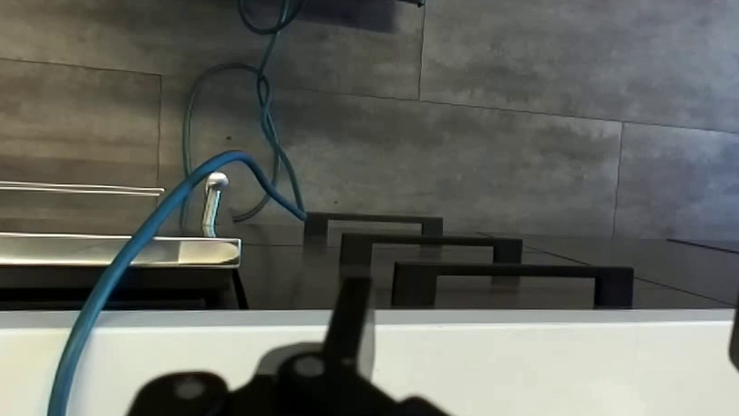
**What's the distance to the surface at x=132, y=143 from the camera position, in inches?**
45.5

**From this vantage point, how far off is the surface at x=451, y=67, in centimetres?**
127.1

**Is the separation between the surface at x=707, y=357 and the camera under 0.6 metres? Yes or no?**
Yes

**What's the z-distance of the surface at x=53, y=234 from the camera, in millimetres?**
425

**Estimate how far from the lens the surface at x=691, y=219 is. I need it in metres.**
1.417

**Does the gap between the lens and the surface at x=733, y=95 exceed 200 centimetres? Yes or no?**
No

